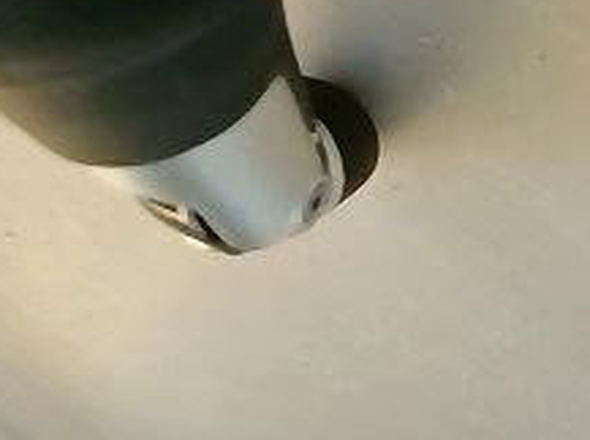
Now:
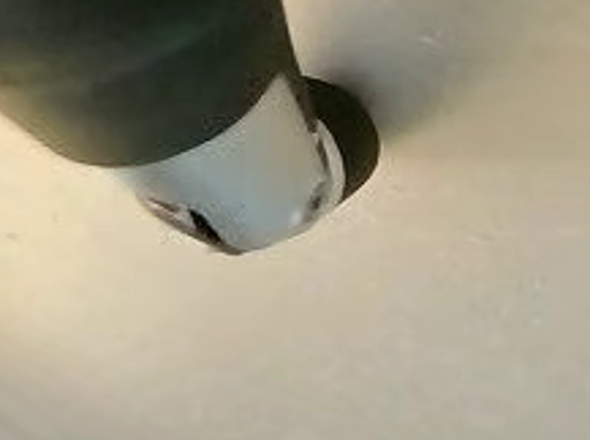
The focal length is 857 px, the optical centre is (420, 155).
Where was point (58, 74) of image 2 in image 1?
on the gripper
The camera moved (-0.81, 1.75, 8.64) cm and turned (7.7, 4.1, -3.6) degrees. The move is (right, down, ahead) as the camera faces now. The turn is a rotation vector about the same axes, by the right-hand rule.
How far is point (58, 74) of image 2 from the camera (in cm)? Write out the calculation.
Same point in image 1: it moves with the camera, so can't triangulate
Estimated depth ≈ 6.1 cm
